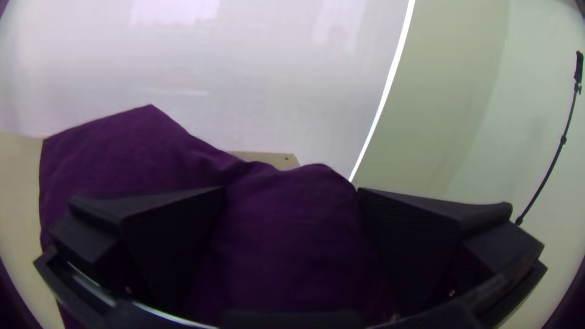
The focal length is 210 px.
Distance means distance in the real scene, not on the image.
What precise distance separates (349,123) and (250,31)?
0.375 meters

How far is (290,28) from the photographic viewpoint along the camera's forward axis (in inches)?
16.63

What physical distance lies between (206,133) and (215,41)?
220mm

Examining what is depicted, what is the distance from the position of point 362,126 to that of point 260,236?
592mm

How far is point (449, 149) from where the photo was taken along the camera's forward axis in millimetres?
901

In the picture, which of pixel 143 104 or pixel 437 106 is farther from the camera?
pixel 437 106

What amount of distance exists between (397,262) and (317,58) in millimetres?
479

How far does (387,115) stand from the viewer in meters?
0.635

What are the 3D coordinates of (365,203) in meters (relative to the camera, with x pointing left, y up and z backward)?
(-0.035, -0.031, -0.094)

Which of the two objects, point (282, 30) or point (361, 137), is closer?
point (282, 30)

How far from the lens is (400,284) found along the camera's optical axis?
6.1 cm

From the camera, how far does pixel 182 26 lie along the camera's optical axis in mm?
347

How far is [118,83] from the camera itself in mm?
346

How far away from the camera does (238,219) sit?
0.091 metres

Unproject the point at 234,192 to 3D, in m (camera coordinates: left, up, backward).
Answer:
(0.030, -0.028, -0.104)

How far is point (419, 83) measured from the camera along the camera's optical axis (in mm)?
609

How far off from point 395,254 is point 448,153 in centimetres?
117.6

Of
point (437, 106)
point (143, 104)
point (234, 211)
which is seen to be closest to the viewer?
point (234, 211)

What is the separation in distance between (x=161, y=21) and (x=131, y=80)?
14.8 centimetres

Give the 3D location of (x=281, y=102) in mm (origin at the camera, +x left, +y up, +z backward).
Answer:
(27, 92, -505)

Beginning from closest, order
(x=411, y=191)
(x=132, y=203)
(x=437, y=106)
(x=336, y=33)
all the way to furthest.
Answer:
(x=132, y=203), (x=336, y=33), (x=437, y=106), (x=411, y=191)

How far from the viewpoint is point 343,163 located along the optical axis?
0.676m

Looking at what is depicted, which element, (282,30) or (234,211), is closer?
(234,211)
